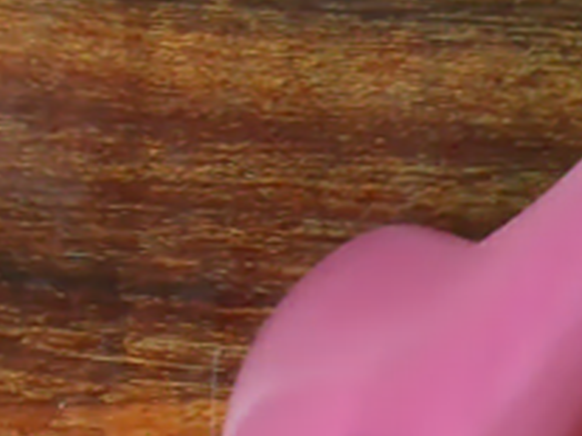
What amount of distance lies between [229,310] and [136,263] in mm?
43

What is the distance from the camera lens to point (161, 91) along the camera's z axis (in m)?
0.523

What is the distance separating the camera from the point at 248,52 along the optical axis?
0.523 metres

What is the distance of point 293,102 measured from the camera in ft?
1.716

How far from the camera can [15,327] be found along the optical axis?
0.524 meters

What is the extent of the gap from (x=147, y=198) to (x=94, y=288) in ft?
0.143

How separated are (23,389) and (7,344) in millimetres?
20

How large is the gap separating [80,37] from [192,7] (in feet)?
0.159

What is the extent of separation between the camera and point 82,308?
52.4 centimetres

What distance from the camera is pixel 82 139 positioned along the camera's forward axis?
0.524 metres

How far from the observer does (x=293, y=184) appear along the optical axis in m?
0.523

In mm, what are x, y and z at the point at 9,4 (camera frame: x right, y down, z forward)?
(-117, -89, 523)

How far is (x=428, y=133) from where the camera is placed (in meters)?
0.523

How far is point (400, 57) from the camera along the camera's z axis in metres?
0.523

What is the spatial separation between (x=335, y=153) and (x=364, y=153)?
1.2 cm

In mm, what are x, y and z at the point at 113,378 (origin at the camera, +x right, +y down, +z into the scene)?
(-74, 66, 524)

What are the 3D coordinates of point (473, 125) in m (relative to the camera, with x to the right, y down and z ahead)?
(0.075, -0.038, 0.522)
